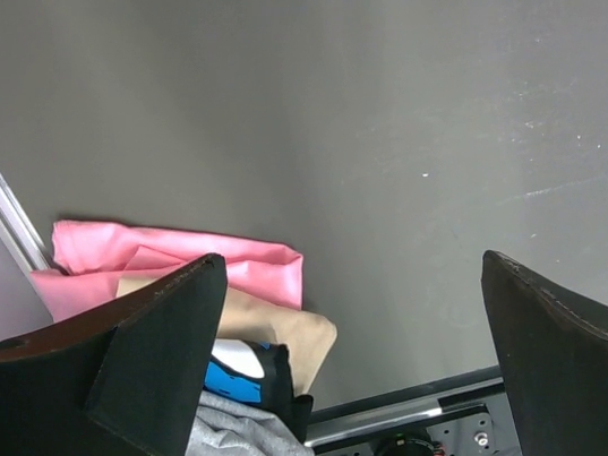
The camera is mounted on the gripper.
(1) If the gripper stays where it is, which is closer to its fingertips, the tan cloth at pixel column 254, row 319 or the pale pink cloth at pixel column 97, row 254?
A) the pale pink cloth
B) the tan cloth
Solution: B) the tan cloth
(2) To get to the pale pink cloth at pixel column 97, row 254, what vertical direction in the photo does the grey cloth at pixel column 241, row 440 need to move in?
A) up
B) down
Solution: A) up
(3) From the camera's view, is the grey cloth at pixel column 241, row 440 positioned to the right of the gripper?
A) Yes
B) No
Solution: B) No
